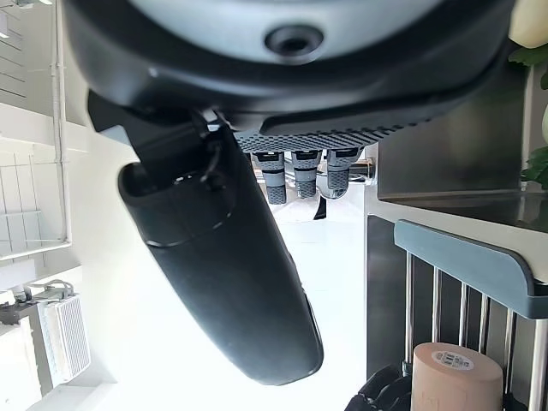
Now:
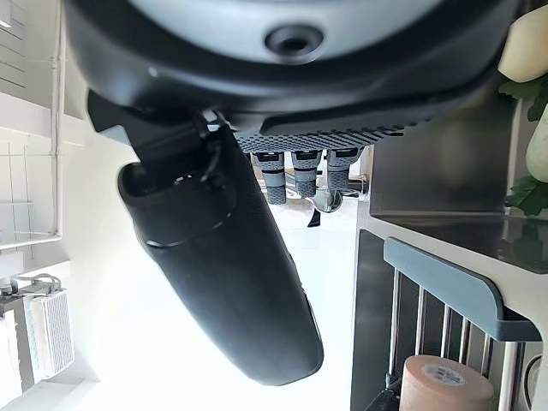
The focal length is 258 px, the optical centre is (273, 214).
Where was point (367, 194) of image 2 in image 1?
[374, 179]
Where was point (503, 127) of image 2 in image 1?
[515, 98]
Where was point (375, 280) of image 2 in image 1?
[386, 270]
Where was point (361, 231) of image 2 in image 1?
[369, 217]
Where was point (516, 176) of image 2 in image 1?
[532, 148]
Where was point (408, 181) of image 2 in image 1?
[417, 162]
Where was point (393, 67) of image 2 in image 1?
on the gripper
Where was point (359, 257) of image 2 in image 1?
[368, 246]
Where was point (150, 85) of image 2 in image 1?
on the gripper
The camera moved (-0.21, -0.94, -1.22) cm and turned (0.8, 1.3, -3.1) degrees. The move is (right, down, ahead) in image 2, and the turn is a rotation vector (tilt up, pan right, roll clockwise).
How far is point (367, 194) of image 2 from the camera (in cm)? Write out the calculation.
Same point in image 1: (374, 179)
Lens distortion: small
Corrected for the turn = (374, 179) rotated by (-0.8, -1.3, 3.1) degrees = (369, 188)
Parallax in y = 188 - 194 = -6 px, too small to triangulate
Depth: about 39.6 cm
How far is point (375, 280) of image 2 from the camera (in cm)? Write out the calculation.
Same point in image 1: (386, 270)
Lens distortion: small
Corrected for the turn = (386, 270) rotated by (-0.8, -1.3, 3.1) degrees = (376, 279)
Parallax in x = 376 - 375 = 1 px, too small to triangulate
Depth: about 43.9 cm
